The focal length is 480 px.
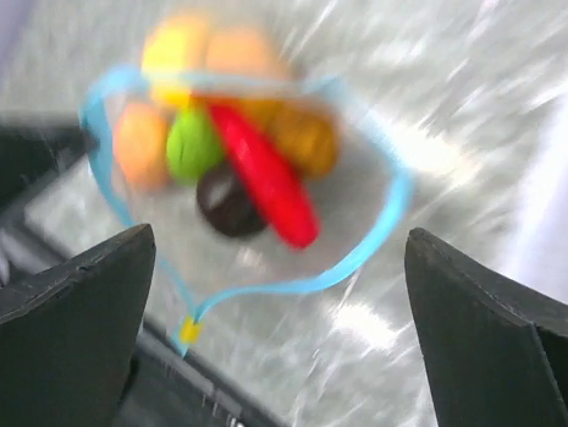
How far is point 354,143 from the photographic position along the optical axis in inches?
15.12

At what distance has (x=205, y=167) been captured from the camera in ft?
1.20

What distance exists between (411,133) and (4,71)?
0.51 meters

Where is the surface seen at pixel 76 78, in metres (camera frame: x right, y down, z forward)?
(-0.232, -0.150, 0.530)

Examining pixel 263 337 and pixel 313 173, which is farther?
pixel 263 337

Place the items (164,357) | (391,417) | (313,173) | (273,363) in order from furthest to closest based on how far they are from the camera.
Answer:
(164,357) → (273,363) → (391,417) → (313,173)

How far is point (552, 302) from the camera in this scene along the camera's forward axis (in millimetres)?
89

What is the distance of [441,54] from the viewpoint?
35.9cm

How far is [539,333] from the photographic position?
0.235 ft

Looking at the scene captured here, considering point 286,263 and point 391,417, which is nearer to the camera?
point 391,417

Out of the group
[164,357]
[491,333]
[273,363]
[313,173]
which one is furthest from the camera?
[164,357]

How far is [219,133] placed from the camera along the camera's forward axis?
13.39 inches

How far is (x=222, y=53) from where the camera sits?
36.4 centimetres

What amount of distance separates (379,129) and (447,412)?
11.49 inches

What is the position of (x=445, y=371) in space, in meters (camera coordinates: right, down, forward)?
(0.037, 0.036, 0.111)

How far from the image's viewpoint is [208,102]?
34.7 cm

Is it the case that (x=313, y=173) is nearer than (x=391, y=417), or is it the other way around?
(x=313, y=173)

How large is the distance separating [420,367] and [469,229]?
0.11 meters

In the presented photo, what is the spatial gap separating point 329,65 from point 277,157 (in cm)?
12.4

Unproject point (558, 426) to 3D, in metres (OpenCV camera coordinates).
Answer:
(0.037, 0.028, 0.065)

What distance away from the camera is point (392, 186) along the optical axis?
36.9 centimetres

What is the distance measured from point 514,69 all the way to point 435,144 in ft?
0.25

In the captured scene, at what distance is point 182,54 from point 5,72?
346mm
